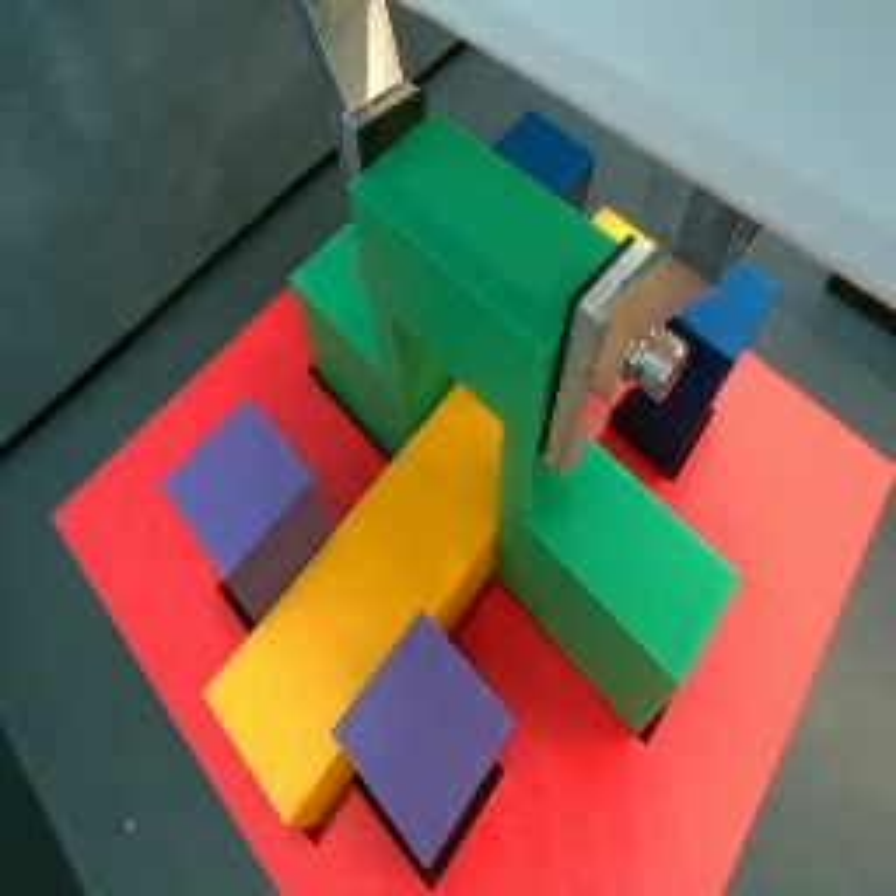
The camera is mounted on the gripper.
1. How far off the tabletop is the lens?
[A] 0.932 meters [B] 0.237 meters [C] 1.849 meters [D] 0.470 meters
B
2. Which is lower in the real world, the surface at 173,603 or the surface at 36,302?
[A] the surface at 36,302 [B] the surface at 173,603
A
